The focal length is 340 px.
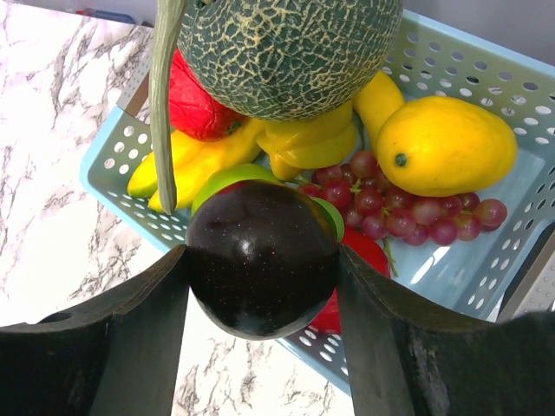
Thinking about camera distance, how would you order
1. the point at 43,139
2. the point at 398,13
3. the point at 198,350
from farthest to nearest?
1. the point at 43,139
2. the point at 198,350
3. the point at 398,13

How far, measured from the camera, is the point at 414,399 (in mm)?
68

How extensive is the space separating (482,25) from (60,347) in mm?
311

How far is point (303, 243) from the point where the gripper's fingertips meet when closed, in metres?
0.027

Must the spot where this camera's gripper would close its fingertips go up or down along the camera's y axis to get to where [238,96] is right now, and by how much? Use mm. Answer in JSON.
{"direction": "up", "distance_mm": 73}

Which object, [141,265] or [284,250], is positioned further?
[141,265]

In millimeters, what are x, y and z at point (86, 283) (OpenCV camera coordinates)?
(-194, 74, 338)

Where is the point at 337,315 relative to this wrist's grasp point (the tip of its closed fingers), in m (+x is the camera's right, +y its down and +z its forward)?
(0.040, 0.042, 0.050)

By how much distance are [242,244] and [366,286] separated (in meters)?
0.046

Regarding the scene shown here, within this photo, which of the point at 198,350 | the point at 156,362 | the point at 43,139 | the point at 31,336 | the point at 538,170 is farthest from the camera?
the point at 43,139

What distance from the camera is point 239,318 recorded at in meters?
0.128

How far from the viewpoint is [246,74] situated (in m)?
0.147

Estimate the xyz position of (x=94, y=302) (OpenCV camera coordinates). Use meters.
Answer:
(-0.048, 0.024, 0.087)

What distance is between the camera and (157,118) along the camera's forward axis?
106 mm

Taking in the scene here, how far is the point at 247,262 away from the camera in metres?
0.122

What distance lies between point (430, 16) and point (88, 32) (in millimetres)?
361

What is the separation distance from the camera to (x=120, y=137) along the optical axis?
261 mm

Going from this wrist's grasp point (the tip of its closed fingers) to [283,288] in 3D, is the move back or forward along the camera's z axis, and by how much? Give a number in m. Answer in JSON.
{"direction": "back", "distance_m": 0.025}

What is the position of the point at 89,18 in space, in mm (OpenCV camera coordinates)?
(-219, -221, 388)

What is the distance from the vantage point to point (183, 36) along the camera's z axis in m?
0.158

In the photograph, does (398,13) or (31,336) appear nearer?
(31,336)

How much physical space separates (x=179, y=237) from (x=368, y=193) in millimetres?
139

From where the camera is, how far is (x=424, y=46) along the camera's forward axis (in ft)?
0.725

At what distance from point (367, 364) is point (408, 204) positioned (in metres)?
0.143

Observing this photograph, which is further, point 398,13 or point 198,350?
point 198,350

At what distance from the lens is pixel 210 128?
0.241 metres

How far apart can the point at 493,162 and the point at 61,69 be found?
44.3cm
